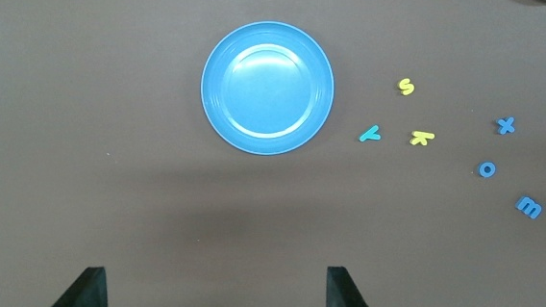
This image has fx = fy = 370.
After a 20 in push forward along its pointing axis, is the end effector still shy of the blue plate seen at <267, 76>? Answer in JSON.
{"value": false}
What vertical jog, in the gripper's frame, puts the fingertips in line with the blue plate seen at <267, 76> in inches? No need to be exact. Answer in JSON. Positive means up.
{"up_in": 4}
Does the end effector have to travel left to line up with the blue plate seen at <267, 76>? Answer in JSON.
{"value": false}
